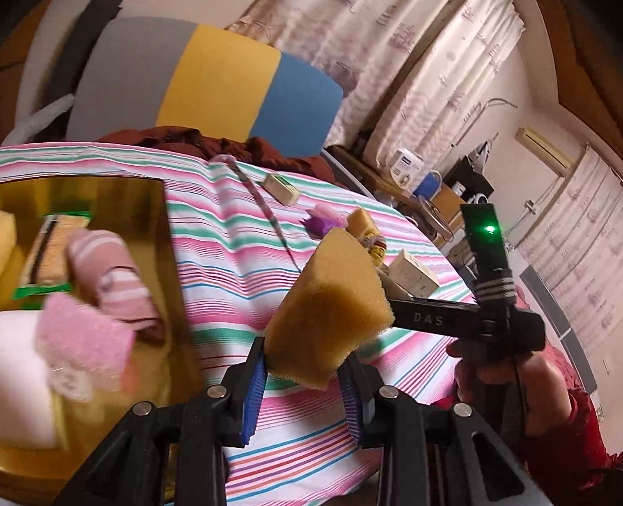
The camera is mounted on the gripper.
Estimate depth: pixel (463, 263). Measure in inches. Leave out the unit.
103.5

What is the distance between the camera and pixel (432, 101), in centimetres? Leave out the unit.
122.2

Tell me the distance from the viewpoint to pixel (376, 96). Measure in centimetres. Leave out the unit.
117.2

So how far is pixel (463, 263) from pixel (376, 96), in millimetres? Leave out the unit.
2272

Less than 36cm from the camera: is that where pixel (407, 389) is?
yep

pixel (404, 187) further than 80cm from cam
yep

